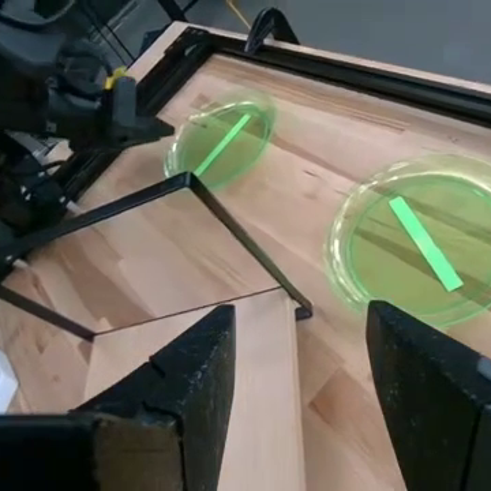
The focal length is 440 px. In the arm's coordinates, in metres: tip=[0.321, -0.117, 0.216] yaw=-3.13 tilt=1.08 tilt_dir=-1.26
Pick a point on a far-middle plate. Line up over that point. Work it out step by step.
Far-middle plate: at (431, 235)
Going straight down, the gripper lands at: (458, 472)
Error right in the picture ≈ 0.023 m (measured parallel to the ground, though from here the point appears left of the landing spot)
Error up in the picture ≈ 0.170 m
Picture right, in the arm's axes = (cos(yaw), sin(yaw)) = (cos(-3.13), sin(-3.13)) = (-1.000, -0.012)
Picture up, in the arm's axes = (-sin(yaw), cos(yaw)) = (0.012, -1.000)
Move = error right × picture right + error up × picture up = 0.023 × (-1.000, -0.012) + 0.170 × (0.012, -1.000) = (-0.021, -0.170) m
New position = tip + move = (0.321, -0.117) + (-0.021, -0.170) = (0.300, -0.287) m
Distance to move = √((-0.021)² + (-0.170)²) = 0.171 m
Lined up to begin with (within 0.02 m)? 0.171 ≥ 0.02, so no
